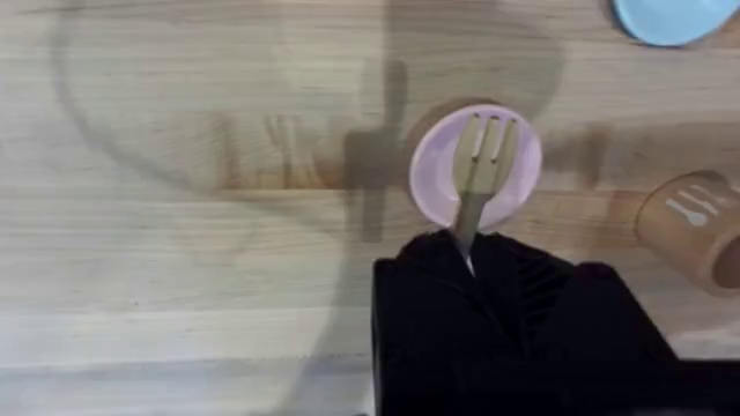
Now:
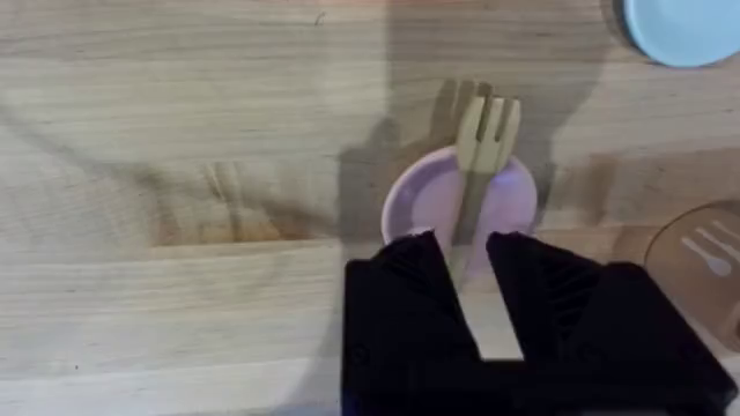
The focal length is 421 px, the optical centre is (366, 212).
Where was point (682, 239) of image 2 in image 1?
[667, 201]
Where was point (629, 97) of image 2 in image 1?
[617, 73]
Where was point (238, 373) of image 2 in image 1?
[276, 318]
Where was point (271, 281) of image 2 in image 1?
[312, 227]
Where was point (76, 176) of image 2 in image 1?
[165, 122]
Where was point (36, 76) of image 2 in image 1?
[147, 36]
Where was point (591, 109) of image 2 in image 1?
[586, 82]
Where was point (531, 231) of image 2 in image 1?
[536, 191]
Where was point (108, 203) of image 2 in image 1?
[186, 148]
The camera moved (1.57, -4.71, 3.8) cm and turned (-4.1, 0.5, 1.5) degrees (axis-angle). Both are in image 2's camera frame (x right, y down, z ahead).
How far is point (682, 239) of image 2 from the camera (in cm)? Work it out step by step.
Match in image 1: (667, 201)
Lens distortion: small
With the camera's turn undone = (667, 201) rotated by (4.1, -0.5, -1.5) degrees = (662, 163)
Shift in y = 163 - 239 = -76 px
Pixels from centre = 163 - 212 = -49 px
Depth = (focal length * move down - pixels from centre * move ahead) / shift = (421 * (-4.71) - (-49) * 3.8) / (-76) = (-1982.91 - (-186.2)) / (-76) = -1796.71 / (-76) = 23.6 cm
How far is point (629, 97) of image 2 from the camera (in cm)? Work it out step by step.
Match in image 1: (617, 73)
Lens distortion: small
With the camera's turn undone = (617, 73) rotated by (4.1, -0.5, -1.5) degrees = (615, 33)
Shift in y = 33 - 97 = -64 px
Pixels from centre = 33 - 212 = -179 px
Depth = (focal length * move down - pixels from centre * move ahead) / shift = (421 * (-4.71) - (-179) * 3.8) / (-64) = (-1982.91 - (-680.2)) / (-64) = -1302.71 / (-64) = 20.4 cm
